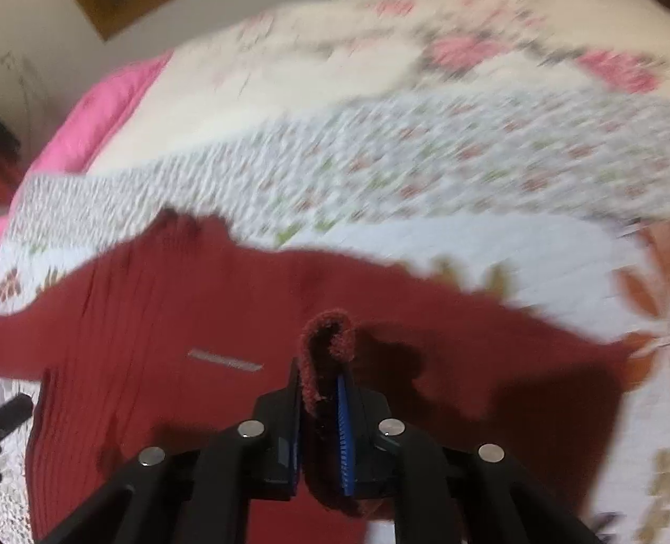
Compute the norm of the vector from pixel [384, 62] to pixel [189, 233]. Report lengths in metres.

around 0.357 m

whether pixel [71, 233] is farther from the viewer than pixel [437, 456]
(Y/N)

Y

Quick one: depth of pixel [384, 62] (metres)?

around 0.392 m

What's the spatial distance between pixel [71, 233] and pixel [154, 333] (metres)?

around 0.356 m

